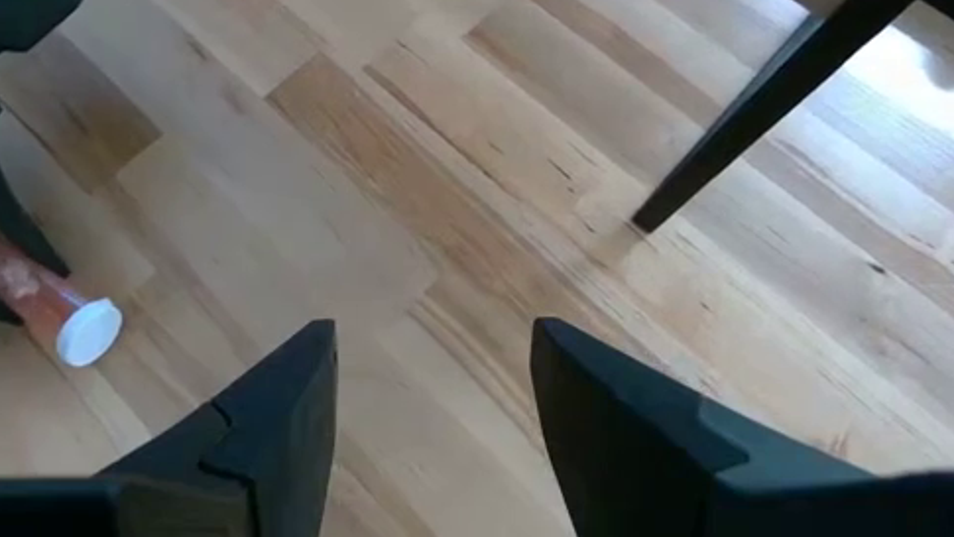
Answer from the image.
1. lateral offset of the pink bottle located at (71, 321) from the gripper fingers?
13.2 centimetres to the left
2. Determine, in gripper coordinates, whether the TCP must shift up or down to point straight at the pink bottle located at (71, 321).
down
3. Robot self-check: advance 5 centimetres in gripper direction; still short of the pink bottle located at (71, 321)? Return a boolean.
true
